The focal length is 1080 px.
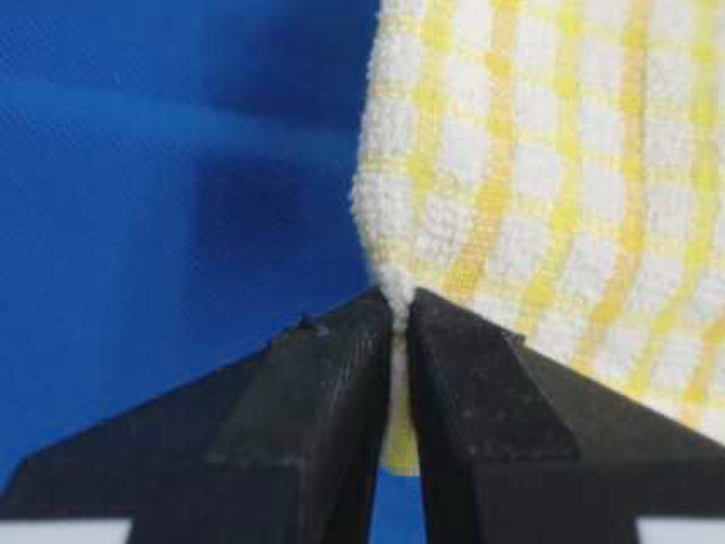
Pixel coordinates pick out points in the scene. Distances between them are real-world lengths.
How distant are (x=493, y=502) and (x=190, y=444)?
0.094ft

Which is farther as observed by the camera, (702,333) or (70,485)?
(702,333)

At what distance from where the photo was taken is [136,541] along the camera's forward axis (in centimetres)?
7.5

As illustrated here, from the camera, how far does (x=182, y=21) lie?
0.199 m

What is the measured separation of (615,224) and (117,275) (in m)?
0.093

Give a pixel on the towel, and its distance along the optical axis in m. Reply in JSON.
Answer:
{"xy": [663, 168], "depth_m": 0.187}

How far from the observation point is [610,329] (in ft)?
0.609

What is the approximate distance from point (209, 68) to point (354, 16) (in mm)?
29

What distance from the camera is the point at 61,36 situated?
199 mm

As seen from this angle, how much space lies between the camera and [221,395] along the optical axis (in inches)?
4.26

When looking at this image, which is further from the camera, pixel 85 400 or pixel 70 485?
pixel 85 400

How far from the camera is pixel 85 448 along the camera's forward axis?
0.308 ft

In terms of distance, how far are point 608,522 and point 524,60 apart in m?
0.118

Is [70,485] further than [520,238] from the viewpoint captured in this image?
No

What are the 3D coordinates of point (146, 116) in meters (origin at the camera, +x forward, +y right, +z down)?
(0.202, -0.040, -0.029)

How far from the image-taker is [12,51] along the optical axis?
0.199m

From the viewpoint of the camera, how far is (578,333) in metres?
0.184

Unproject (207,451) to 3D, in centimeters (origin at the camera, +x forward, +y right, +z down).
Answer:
(9.3, -1.3, 1.5)
